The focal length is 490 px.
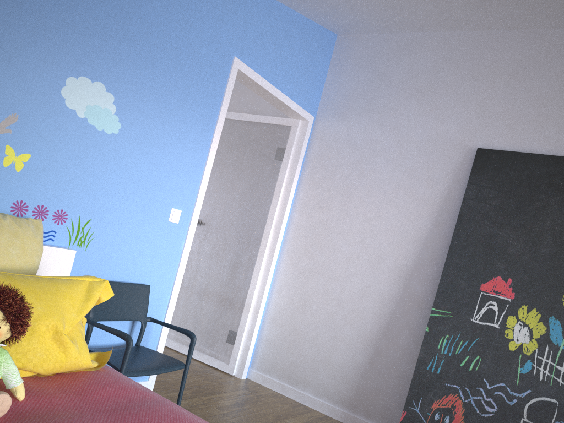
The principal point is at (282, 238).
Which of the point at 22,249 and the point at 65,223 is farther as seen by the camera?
the point at 65,223

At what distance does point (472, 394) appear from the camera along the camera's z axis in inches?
111

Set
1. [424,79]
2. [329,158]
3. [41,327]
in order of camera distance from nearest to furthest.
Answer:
[41,327] → [424,79] → [329,158]

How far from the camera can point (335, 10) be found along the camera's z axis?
3276 millimetres

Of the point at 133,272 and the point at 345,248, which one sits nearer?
the point at 133,272

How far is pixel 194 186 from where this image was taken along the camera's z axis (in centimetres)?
295

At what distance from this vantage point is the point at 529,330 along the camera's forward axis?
108 inches

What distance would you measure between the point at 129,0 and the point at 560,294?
108 inches

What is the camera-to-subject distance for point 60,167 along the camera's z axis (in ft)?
7.31

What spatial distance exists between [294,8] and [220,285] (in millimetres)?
2140

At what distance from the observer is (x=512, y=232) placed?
2.92 m

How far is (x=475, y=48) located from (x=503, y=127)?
0.61 metres

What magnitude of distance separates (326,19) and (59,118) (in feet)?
6.99

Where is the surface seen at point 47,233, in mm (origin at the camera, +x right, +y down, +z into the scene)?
(-1079, -21, 2240)

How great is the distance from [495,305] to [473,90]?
1.44 metres

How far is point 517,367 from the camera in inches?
108

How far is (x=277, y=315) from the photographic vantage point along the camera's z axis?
149 inches

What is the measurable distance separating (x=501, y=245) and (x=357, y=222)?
39.5 inches

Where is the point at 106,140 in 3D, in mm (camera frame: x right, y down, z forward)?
(-862, -481, 2390)

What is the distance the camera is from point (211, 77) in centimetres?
288

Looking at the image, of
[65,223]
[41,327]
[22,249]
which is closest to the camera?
[41,327]

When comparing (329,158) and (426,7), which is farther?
(329,158)

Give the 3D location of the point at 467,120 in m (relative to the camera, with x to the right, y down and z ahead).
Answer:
(1.24, -0.79, 3.25)
